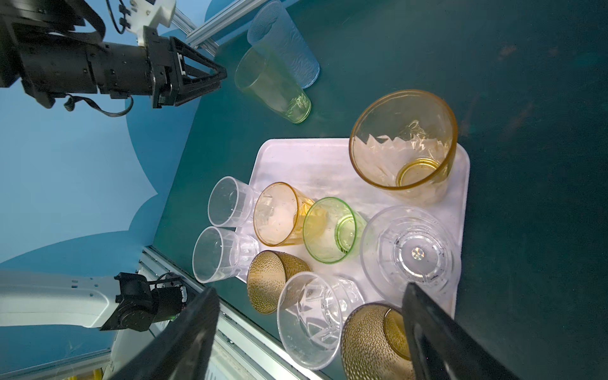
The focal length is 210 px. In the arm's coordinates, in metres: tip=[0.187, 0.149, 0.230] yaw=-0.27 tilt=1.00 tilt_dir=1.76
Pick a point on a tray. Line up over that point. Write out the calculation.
Tray: pixel (307, 162)
Spot straight below the gripper: (405, 277)
Offset right in the image ≈ -0.142 m
Offset up in the image ≈ 0.185 m
Image right, in the arm's axes = (cos(yaw), sin(yaw)) = (cos(-0.27), sin(-0.27)) = (0.964, -0.267)
Image up, in the arm's axes = (-sin(yaw), cos(yaw)) = (0.267, 0.964)
Move = offset right · image right + offset up · image up = -0.142 · (0.964, -0.267) + 0.185 · (0.267, 0.964) = (-0.087, 0.216) m
Goal = tip + move = (0.187, 0.149) + (-0.087, 0.216) = (0.100, 0.365) m
Length of the move = √((-0.087)² + 0.216²) = 0.233 m
Already lined up (within 0.02 m)? 0.233 ≥ 0.02, so no
